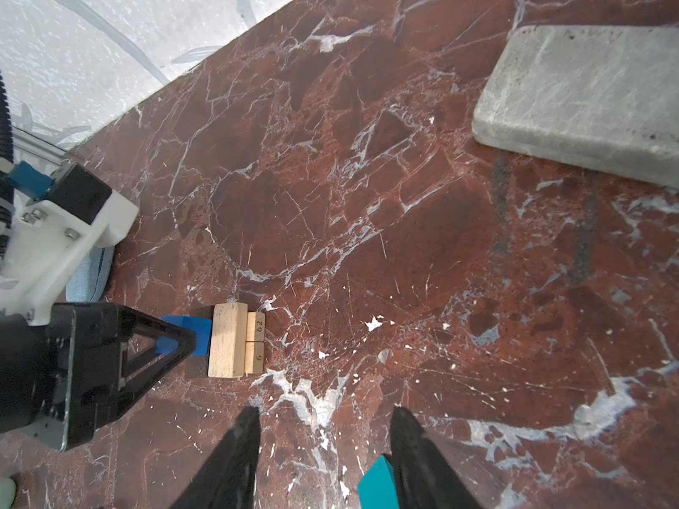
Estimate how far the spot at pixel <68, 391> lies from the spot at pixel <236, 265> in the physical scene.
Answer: 17.8 centimetres
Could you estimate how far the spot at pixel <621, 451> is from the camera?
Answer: 15.7 centimetres
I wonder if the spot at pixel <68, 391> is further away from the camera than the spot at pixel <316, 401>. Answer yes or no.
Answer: no
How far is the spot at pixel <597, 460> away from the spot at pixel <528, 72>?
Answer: 21.2 centimetres
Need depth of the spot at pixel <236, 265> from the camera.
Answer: 30.2 centimetres
